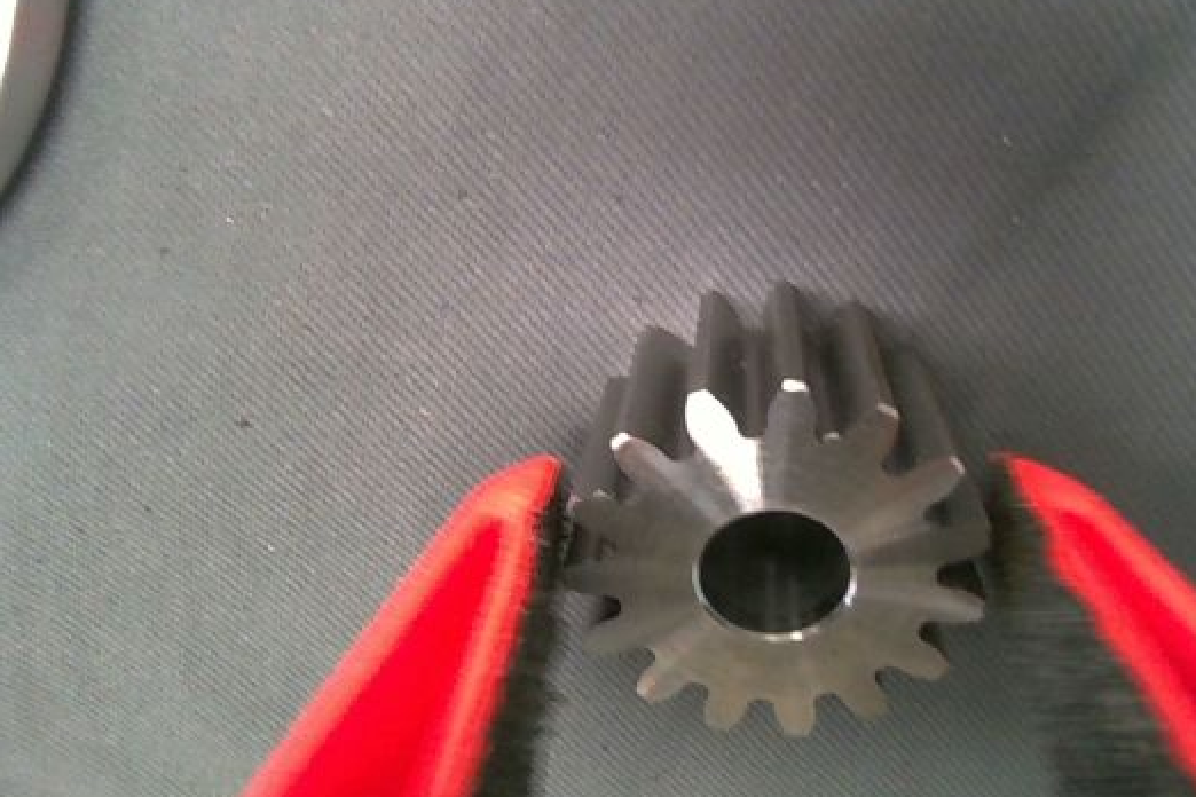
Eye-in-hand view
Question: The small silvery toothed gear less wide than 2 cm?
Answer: No.

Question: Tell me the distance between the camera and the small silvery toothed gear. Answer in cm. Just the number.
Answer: 9

